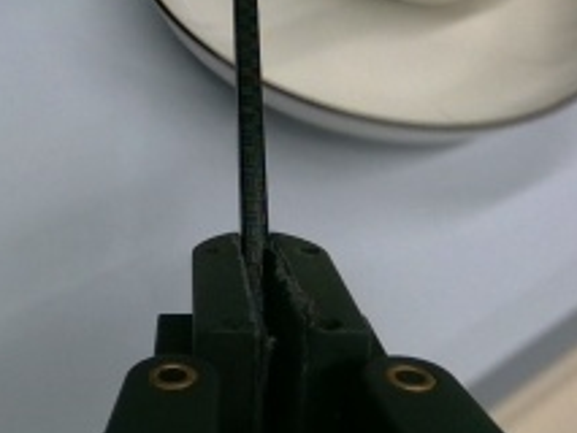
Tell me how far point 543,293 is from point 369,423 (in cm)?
14.8

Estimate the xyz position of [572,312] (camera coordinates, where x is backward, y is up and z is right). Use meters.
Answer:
(-0.195, -0.030, 0.087)

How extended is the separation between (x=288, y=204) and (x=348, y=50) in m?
0.066

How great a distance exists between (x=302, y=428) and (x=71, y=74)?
170 millimetres

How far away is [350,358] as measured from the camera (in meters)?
0.072

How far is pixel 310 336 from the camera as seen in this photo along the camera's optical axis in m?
0.072

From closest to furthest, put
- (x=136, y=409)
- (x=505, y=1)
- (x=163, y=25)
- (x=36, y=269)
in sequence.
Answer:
(x=136, y=409), (x=36, y=269), (x=163, y=25), (x=505, y=1)

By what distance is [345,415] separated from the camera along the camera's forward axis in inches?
2.88

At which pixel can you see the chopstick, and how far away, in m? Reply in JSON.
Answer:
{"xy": [245, 85], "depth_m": 0.119}

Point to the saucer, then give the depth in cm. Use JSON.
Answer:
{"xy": [497, 71], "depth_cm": 22.8}

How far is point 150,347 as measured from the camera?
16.1 centimetres

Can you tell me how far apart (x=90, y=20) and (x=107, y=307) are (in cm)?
11.5

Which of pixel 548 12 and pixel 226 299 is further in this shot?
pixel 548 12

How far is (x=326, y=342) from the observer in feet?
0.236

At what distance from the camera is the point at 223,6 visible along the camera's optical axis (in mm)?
220

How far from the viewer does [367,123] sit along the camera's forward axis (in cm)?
17.6

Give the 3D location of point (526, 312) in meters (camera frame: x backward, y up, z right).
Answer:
(-0.192, -0.030, 0.072)

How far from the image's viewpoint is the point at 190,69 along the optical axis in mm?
214

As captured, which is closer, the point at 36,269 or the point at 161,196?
the point at 36,269
